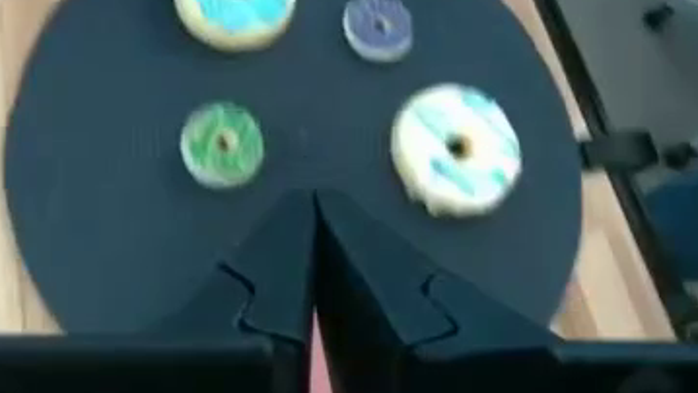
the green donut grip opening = 2.0 inches.
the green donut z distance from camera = 15.4 inches.
